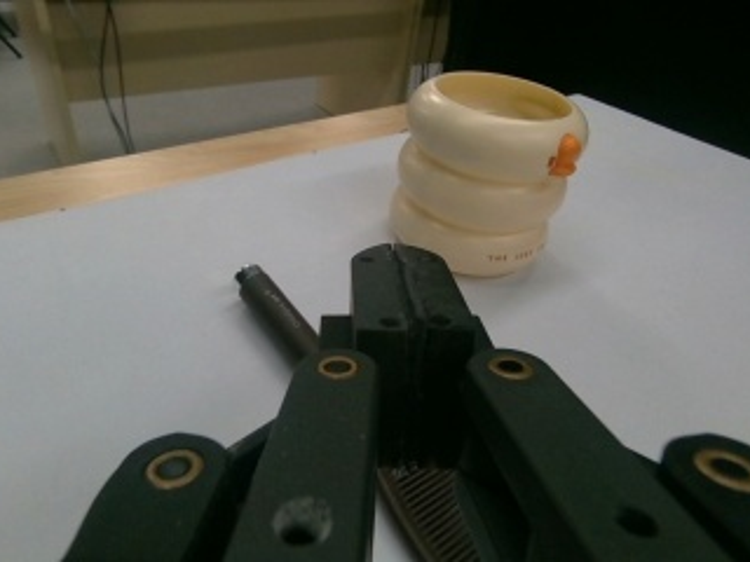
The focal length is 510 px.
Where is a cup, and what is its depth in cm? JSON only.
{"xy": [495, 141], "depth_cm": 25.9}
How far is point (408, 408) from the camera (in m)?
0.08
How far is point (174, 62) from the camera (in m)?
1.43
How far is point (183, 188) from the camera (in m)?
0.37
